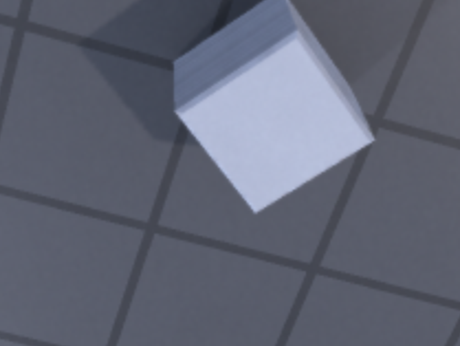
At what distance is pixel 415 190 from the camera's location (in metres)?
0.237

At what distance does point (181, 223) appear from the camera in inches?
9.35

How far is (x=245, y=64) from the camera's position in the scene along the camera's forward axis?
0.615 feet

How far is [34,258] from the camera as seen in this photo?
0.240 metres
